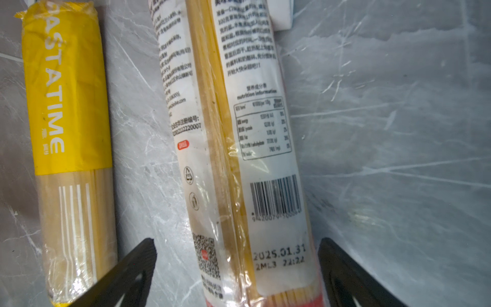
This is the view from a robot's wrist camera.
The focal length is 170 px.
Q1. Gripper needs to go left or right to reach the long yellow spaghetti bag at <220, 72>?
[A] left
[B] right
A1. [A] left

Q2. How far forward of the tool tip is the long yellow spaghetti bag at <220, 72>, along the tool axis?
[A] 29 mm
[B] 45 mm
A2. [B] 45 mm

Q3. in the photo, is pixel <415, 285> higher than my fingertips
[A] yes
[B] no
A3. [B] no

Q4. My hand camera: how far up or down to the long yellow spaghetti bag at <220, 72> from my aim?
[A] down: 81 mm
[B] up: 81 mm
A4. [B] up: 81 mm

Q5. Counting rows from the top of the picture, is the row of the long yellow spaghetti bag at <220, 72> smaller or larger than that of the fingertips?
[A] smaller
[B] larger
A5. [A] smaller

